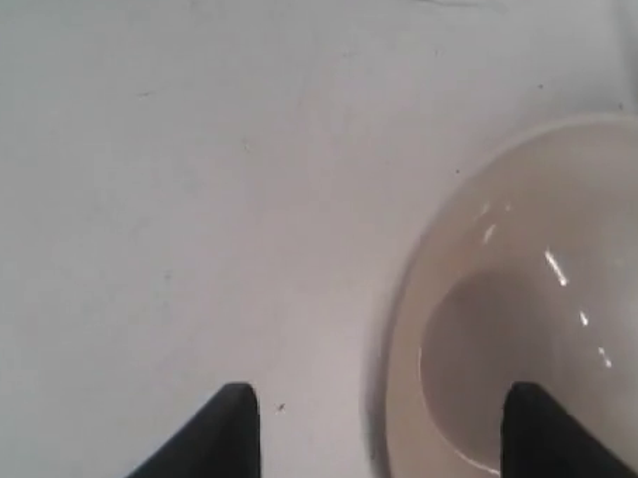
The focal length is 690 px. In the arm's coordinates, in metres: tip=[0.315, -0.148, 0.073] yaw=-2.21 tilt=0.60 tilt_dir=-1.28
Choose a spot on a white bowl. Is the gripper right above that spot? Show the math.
White bowl: pixel (610, 269)
Spot straight below the gripper: (287, 398)
Error right in the picture ≈ 0.097 m
Error up in the picture ≈ 0.036 m
Picture right, in the arm's axes = (cos(yaw), sin(yaw)) = (cos(-2.21), sin(-2.21)) = (-0.597, -0.803)
Picture up, in the arm's axes = (-sin(yaw), cos(yaw)) = (0.803, -0.597)
Move = error right × picture right + error up × picture up = 0.097 × (-0.597, -0.803) + 0.036 × (0.803, -0.597) = (-0.029, -0.099) m
Target = tip + move = (0.315, -0.148) + (-0.029, -0.099) = (0.286, -0.247) m
Distance to move = √((-0.029)² + (-0.099)²) = 0.103 m
Lined up (within 0.02 m)? 0.103 ≥ 0.02, so no
